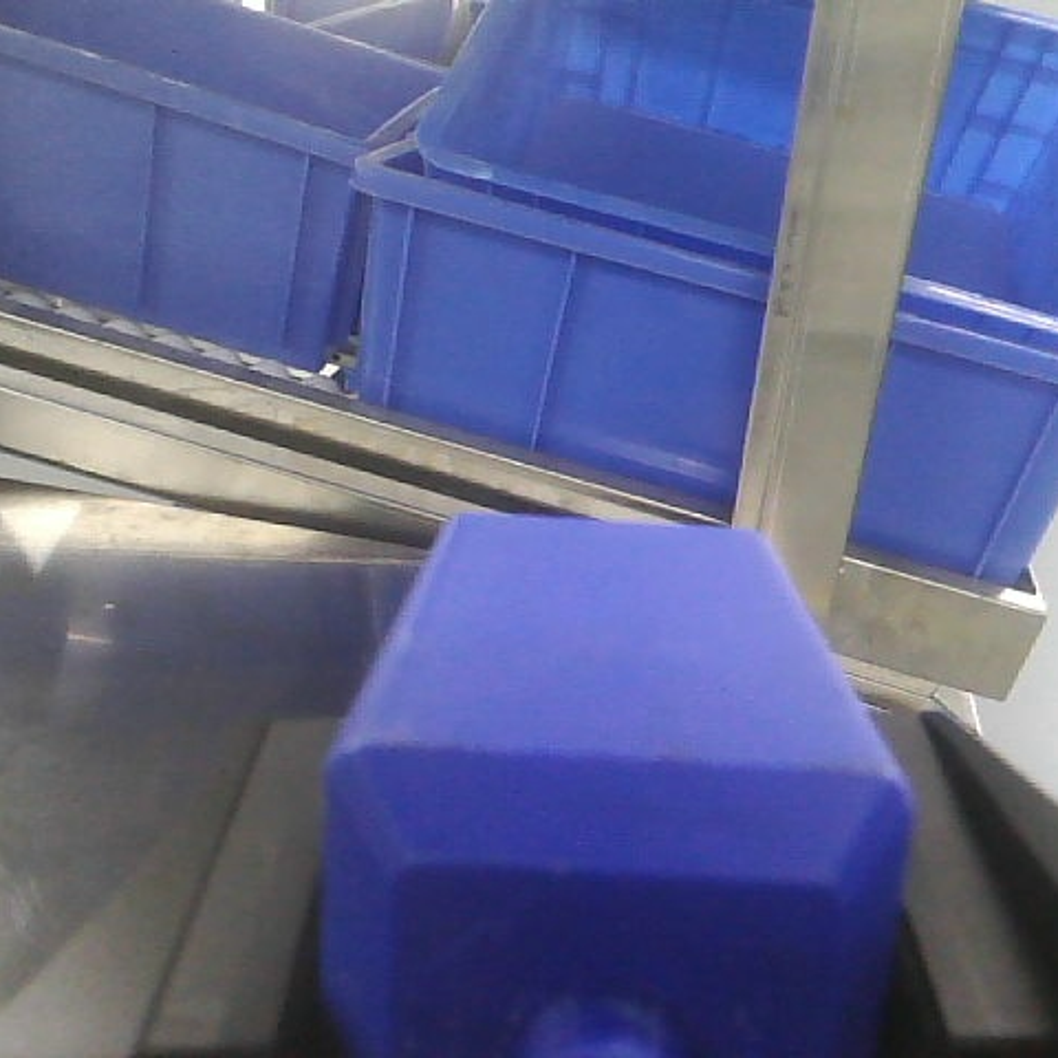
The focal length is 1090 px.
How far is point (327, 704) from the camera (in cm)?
51.2
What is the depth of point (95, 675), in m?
0.513
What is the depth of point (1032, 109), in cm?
83.5
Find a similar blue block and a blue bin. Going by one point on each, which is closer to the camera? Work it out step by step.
Similar blue block: at (618, 794), depth ≈ 7.3 cm
Blue bin: at (137, 159), depth ≈ 70.6 cm
Comparison: 7.3 < 70.6
Answer: similar blue block
